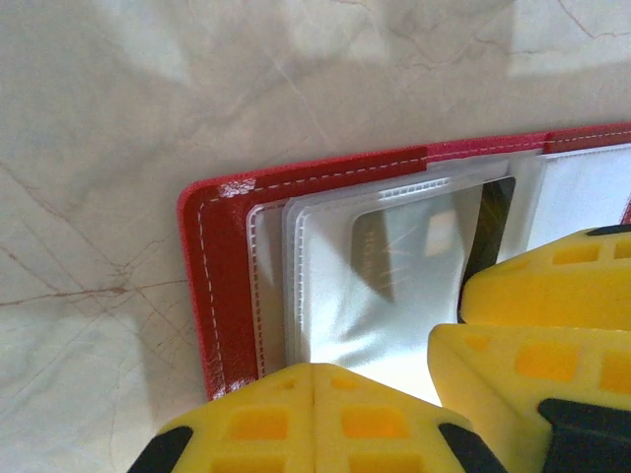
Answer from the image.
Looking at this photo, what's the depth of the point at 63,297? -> The depth of the point at 63,297 is 6.9 centimeters.
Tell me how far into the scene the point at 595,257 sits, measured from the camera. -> From where the picture was taken, the point at 595,257 is about 9.8 centimeters away.
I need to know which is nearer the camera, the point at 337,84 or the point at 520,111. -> Between the point at 337,84 and the point at 520,111, the one closer to the camera is the point at 337,84.
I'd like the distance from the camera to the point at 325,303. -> The scene depth at the point at 325,303 is 9.2 centimeters.
